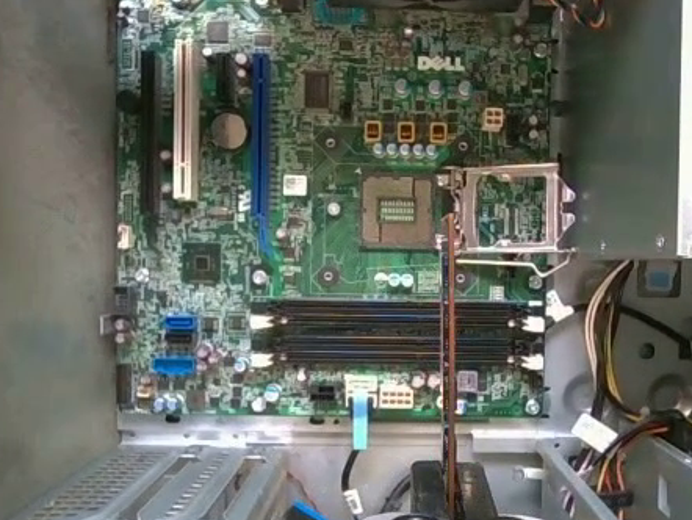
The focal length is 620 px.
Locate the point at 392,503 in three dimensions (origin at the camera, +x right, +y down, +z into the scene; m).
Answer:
(0.027, 0.144, 0.357)

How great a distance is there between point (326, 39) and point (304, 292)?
0.469ft

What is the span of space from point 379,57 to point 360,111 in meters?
0.033

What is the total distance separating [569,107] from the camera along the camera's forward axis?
0.345 m

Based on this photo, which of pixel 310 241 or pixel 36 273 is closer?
pixel 36 273

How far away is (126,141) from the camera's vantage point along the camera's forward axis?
1.196ft

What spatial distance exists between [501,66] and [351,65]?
8.5 centimetres

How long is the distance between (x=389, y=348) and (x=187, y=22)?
0.216 meters

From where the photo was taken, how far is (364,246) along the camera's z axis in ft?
1.151

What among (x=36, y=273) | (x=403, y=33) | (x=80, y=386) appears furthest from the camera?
(x=403, y=33)

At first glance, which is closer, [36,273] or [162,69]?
[36,273]

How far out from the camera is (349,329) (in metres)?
0.350

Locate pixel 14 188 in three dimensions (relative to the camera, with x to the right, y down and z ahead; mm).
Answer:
(-140, -30, 278)

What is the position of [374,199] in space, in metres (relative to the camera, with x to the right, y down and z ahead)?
(0.017, -0.034, 0.353)

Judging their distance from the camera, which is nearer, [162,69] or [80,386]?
[80,386]

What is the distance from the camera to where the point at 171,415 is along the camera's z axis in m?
0.369

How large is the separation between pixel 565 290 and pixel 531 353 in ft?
0.164

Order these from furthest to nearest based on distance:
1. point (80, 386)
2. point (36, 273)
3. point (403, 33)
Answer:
point (403, 33) → point (80, 386) → point (36, 273)

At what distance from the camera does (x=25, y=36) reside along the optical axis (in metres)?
0.286

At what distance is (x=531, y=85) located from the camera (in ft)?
1.140

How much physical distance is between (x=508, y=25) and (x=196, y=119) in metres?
0.183

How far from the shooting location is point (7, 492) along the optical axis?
10.46 inches

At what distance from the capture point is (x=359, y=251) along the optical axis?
0.355 meters
